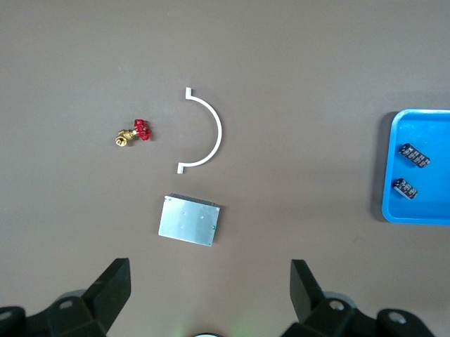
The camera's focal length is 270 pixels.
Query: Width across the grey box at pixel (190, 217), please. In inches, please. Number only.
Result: 5.1
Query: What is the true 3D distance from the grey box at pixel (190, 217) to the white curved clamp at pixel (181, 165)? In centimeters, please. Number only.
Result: 12.5
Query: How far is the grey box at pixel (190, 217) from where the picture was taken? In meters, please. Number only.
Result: 0.638
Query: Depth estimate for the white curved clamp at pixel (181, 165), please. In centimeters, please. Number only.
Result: 63.5
